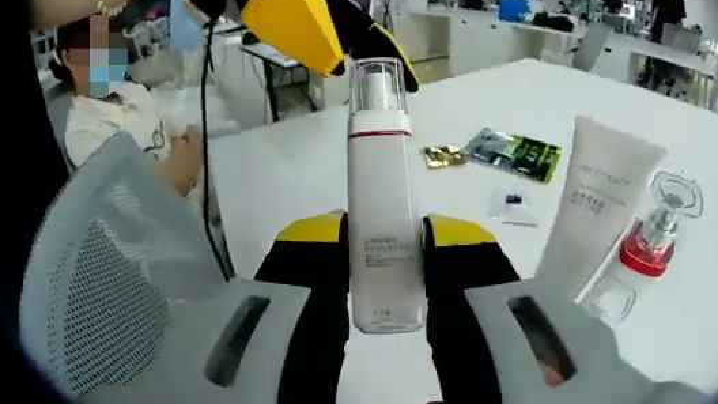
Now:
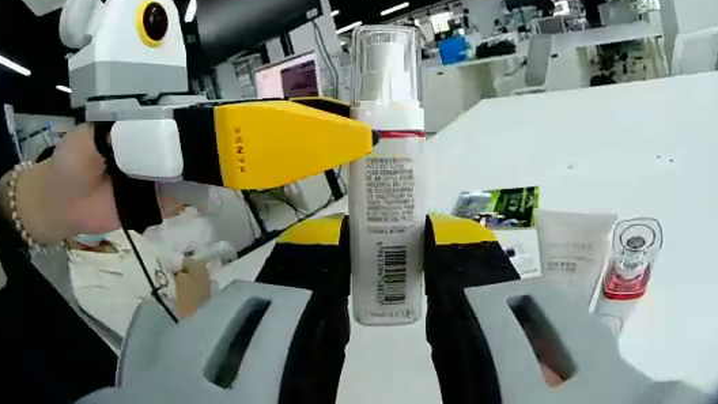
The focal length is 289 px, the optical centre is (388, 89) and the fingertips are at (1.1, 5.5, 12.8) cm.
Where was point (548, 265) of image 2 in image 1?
[573, 197]
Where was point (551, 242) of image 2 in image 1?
[586, 166]
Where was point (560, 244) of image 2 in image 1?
[596, 171]
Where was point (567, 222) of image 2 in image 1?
[612, 143]
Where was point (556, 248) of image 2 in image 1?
[589, 175]
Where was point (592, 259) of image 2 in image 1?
[623, 203]
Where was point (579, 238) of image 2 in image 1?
[619, 170]
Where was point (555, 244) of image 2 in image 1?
[590, 169]
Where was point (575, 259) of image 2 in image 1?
[605, 197]
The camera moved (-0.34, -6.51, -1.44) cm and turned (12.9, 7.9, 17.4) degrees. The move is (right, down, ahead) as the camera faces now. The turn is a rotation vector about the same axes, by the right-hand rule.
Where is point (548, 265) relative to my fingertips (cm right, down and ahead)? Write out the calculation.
Same point in image 1: (573, 197)
Lens distortion: too large to triangulate
Estimated depth ~ 15.7 cm
Right of the camera ~ 11.7 cm
Down from the camera ~ 12.8 cm
From the fingertips = (right, down, depth) - fingertips = (11.7, 12.8, 15.7) - (1.1, 5.5, 12.8) = (10.6, 7.3, 2.9) cm
If I closed now, would that point be between the fingertips? no
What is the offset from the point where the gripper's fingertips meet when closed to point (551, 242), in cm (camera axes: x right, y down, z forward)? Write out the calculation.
Same point in image 1: (586, 166)
Lens distortion: too large to triangulate
Estimated depth ~ 15.6 cm
Right of the camera ~ 11.3 cm
Down from the camera ~ 10.6 cm
From the fingertips = (right, down, depth) - fingertips = (11.3, 10.6, 15.6) - (1.1, 5.5, 12.8) = (10.2, 5.1, 2.8) cm
If I closed now, would that point be between the fingertips? no
